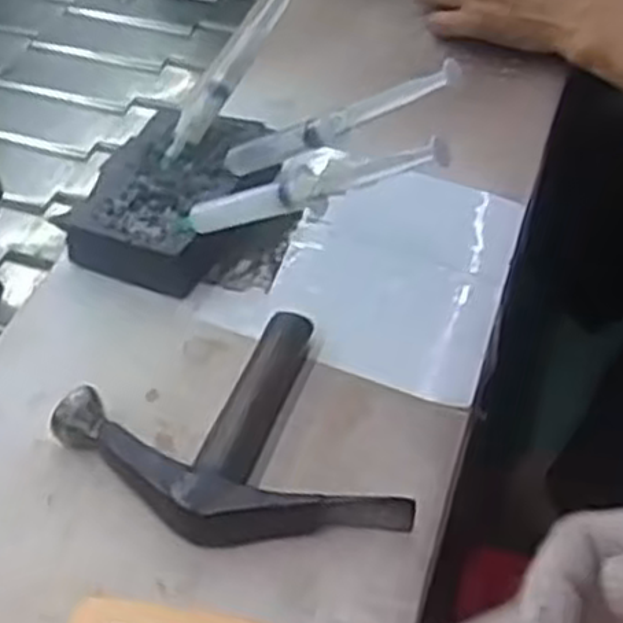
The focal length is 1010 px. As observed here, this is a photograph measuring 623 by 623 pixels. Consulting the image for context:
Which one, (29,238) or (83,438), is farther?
(29,238)

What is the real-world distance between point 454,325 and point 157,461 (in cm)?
18.8

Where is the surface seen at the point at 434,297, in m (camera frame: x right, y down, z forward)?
(0.070, -0.009, 0.578)

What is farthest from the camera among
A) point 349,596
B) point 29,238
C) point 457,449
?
point 29,238

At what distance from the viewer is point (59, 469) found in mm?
489

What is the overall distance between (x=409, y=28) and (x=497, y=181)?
0.633 ft

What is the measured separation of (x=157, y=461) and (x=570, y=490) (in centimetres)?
56.3

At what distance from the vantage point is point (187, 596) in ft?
1.453

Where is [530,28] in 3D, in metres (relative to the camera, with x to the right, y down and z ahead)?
(0.156, -0.202, 0.709)

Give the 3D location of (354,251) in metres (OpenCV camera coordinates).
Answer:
(0.025, -0.035, 0.596)

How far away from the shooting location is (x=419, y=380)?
1.743 ft

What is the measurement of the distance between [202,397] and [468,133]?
0.276 metres

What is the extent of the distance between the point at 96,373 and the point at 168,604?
5.24 inches

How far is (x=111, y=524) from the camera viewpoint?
1.555 ft

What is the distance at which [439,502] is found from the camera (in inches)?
18.81

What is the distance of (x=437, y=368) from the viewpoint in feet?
1.767

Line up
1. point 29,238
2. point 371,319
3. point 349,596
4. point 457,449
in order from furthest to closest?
1. point 29,238
2. point 371,319
3. point 457,449
4. point 349,596

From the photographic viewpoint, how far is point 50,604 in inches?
17.41

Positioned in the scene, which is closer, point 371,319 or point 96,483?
point 96,483

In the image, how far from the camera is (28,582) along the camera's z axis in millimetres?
450

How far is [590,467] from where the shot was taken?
93.4 cm

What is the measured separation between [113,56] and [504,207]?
400 mm

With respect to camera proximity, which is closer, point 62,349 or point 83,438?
point 83,438
